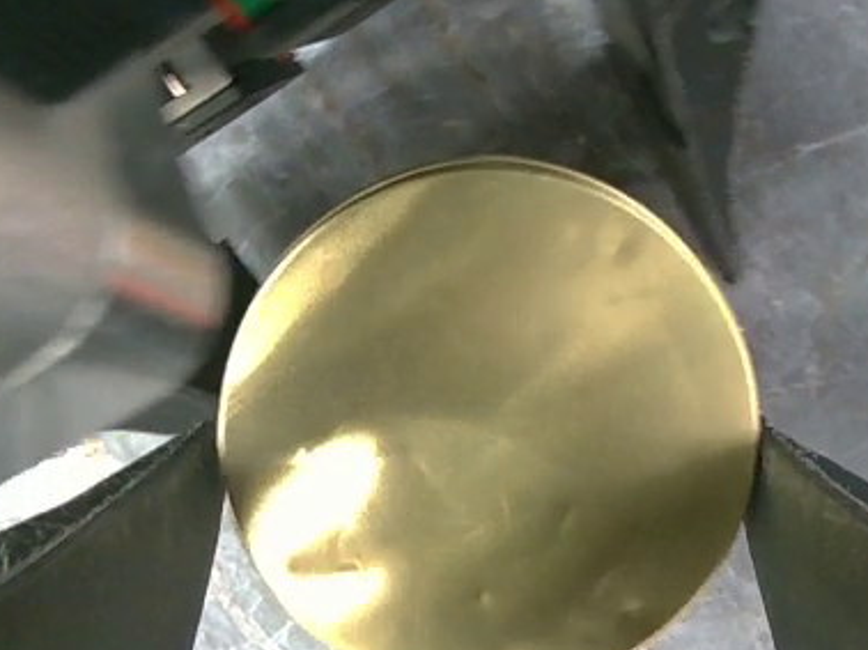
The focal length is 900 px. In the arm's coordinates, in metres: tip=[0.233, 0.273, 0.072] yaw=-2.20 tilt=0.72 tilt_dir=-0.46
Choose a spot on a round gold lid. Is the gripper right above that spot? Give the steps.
Round gold lid: at (490, 407)
Spot straight below the gripper: (482, 455)
Offset right in the image: about 0.004 m
Offset up in the image: about 0.013 m
Image right, in the arm's axes = (cos(yaw), sin(yaw)) = (cos(-2.20), sin(-2.20)) = (-0.589, -0.808)
Image up, in the arm's axes = (-sin(yaw), cos(yaw)) = (0.808, -0.589)
Move = offset right * image right + offset up * image up = 0.004 * (-0.589, -0.808) + 0.013 * (0.808, -0.589) = (0.008, -0.011) m
Goal = tip + move = (0.233, 0.273) + (0.008, -0.011) = (0.241, 0.262) m
Length of the move = sqrt(0.008^2 + (-0.011)^2) = 0.014 m
Lined up (within 0.02 m)? 0.014 < 0.02, so yes
